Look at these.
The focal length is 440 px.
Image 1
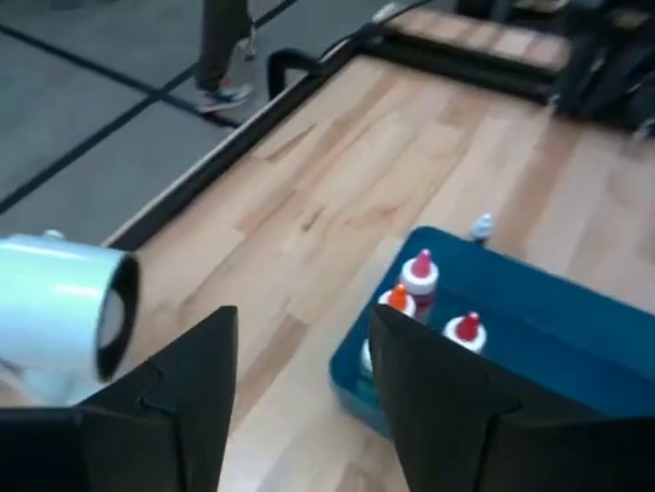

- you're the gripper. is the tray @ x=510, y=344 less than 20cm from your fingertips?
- No
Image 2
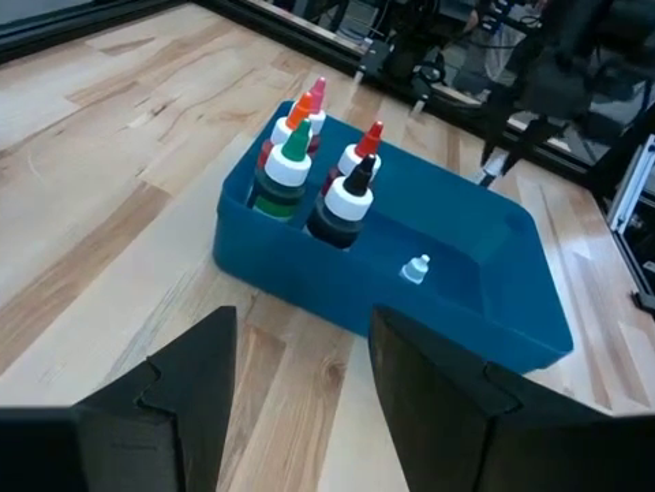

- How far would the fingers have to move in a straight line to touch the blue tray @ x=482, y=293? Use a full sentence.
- Measured at the fingertips, my distance to the blue tray @ x=482, y=293 is 35.8cm.
